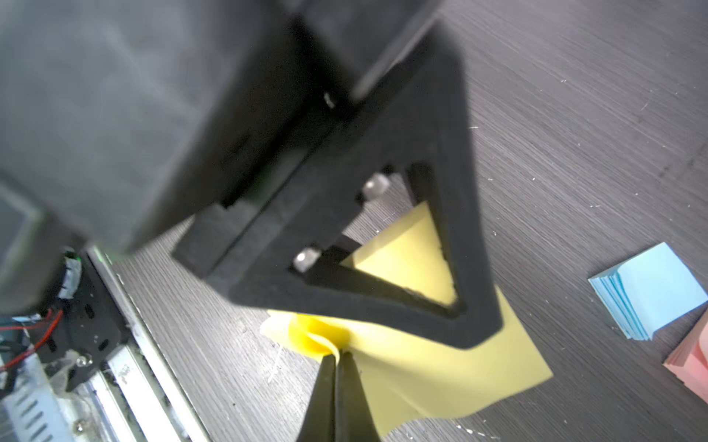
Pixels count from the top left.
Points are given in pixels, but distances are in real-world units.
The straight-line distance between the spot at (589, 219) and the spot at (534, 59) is 0.18 m.
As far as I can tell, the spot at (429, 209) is 0.06 m from the camera.
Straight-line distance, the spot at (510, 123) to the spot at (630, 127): 0.12 m.
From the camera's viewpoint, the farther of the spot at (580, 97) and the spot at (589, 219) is the spot at (580, 97).
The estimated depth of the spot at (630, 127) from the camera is 0.26 m.
